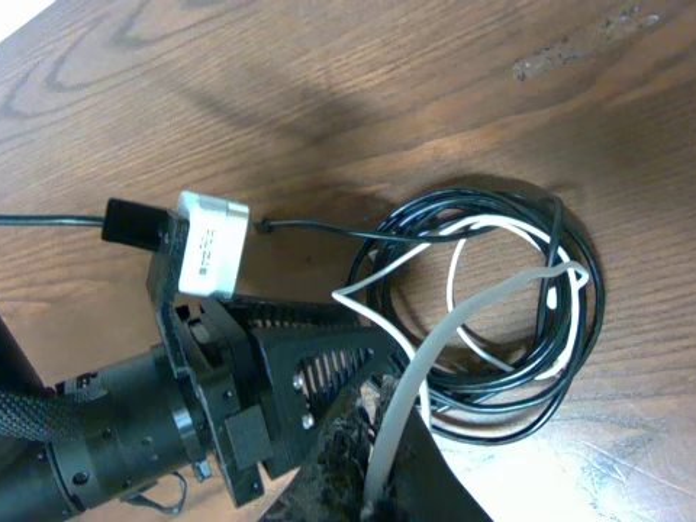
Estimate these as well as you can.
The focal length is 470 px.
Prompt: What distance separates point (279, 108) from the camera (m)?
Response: approx. 0.38 metres

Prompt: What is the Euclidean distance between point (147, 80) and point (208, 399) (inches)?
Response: approx. 15 inches

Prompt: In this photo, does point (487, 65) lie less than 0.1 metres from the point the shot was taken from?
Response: no

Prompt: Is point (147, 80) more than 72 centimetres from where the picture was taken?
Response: no

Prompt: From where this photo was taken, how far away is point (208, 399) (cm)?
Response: approx. 18 centimetres

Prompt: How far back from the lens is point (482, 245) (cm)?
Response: approx. 29 centimetres

